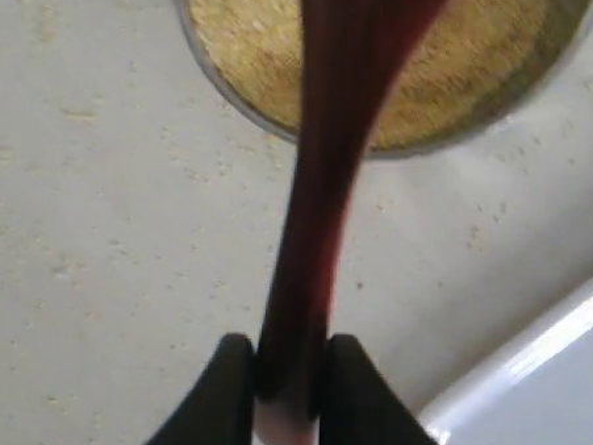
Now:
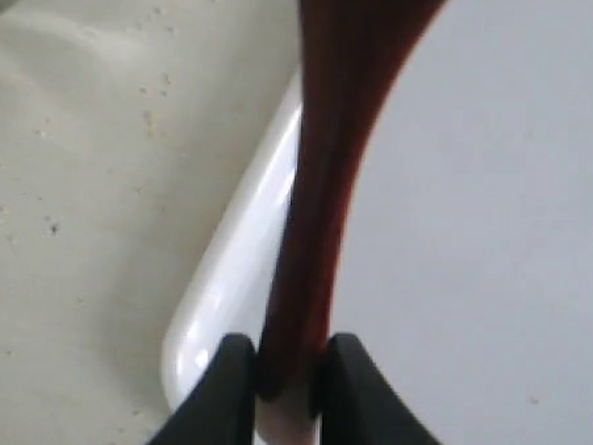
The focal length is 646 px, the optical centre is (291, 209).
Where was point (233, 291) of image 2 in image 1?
[487, 398]
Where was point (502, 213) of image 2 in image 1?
out of view
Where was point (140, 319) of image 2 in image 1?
[398, 382]
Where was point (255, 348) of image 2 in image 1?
on the gripper
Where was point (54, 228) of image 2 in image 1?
[360, 285]
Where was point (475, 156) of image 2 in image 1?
out of view
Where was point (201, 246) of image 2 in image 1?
[473, 350]
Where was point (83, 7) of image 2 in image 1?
hidden
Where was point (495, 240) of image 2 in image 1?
out of view
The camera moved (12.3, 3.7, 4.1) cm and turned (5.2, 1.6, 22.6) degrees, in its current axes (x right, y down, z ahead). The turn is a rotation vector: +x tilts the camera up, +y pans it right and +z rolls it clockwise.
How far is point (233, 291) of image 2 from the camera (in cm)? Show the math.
Match in image 1: (487, 398)
Lens distortion: small
Corrected for the turn = (487, 398) rotated by (-5.2, -1.6, -22.6) degrees = (542, 371)
Parallax in x = 542 − 233 = 309 px
Pixels from centre = 542 − 291 = 251 px
Depth = (focal length × move right − pixels from centre × move ahead) ÷ parallax = (646 × 12.3 − 251 × 4.1) ÷ 309 = (7945.8 − 1029.1) ÷ 309 = 6916.7 ÷ 309 = 22.4 cm
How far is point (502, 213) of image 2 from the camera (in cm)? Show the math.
Match in image 1: out of view, so can't triangulate
Depth by eye ≈ 22.0 cm
